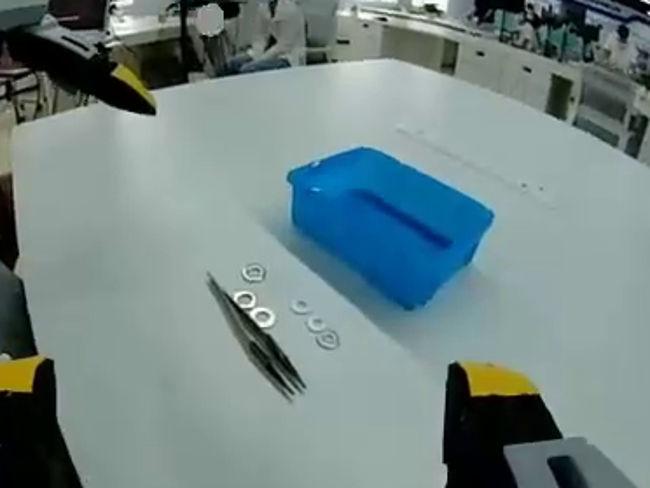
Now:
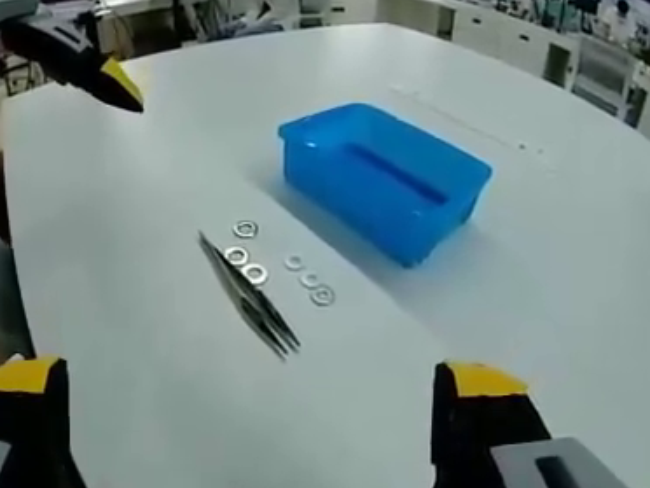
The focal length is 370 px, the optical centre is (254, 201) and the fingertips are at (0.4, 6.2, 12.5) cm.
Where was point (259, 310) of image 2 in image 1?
[267, 354]
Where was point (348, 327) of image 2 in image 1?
[353, 370]
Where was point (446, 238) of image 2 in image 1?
[449, 281]
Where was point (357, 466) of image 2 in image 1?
out of view
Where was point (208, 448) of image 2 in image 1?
[216, 484]
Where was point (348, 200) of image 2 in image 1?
[354, 245]
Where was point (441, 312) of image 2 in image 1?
[443, 353]
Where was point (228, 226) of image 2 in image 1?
[236, 270]
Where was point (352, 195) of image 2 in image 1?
[358, 240]
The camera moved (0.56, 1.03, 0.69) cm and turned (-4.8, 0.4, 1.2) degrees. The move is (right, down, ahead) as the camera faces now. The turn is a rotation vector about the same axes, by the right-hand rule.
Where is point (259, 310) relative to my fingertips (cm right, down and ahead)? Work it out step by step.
Same point in image 1: (267, 354)
Lens distortion: small
Corrected for the turn = (267, 354) rotated by (4.8, -0.4, -1.2) degrees = (267, 319)
Shift in y = 319 − 310 = 9 px, too small to triangulate
Depth ≈ 23.5 cm
Right of the camera ≈ 0.3 cm
Down from the camera ≈ 7.2 cm
Offset = (right, down, depth) − fingertips = (0.3, 7.2, 23.5) − (0.4, 6.2, 12.5) = (-0.1, 1.0, 11.0) cm
Between the fingers? no
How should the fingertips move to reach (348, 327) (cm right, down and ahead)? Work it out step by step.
Same point in image 1: (353, 370)
Lens distortion: too large to triangulate
Depth ≈ 22.3 cm
Right of the camera ≈ 6.0 cm
Down from the camera ≈ 8.2 cm
Offset = (right, down, depth) − fingertips = (6.0, 8.2, 22.3) − (0.4, 6.2, 12.5) = (5.6, 2.0, 9.8) cm
Between the fingers? no
